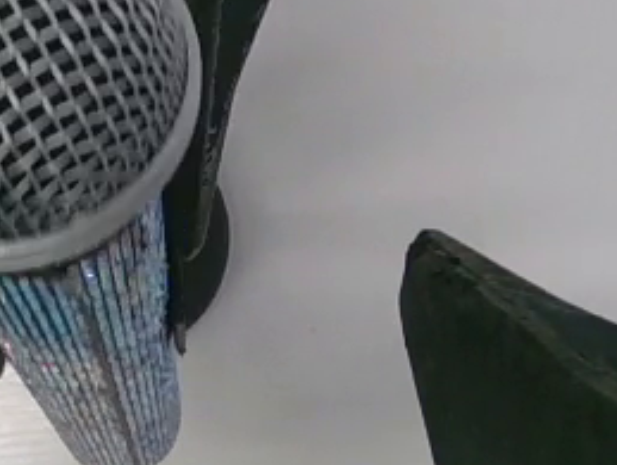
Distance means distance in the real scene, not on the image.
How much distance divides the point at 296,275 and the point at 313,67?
0.332ft

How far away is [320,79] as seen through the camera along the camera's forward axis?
0.456 meters

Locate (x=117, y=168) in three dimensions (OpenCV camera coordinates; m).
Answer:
(-0.023, -0.008, 0.112)

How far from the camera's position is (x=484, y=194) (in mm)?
459

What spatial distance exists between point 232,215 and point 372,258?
6.8 cm

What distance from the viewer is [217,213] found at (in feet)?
1.410

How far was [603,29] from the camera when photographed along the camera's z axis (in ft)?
1.583

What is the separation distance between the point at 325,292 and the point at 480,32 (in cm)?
15.1

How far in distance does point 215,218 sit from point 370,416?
111 mm

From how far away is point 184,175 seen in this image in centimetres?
20.3

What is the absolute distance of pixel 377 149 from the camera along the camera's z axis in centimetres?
45.5

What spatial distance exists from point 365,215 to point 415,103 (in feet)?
0.201

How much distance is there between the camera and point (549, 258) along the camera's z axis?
459mm

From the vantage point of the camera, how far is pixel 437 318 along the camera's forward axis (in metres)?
0.137

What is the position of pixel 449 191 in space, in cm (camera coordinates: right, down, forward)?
(6.5, -2.0, 45.6)

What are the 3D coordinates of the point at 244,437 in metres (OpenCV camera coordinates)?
(-0.029, 0.090, 0.423)

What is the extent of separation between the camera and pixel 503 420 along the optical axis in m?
0.114
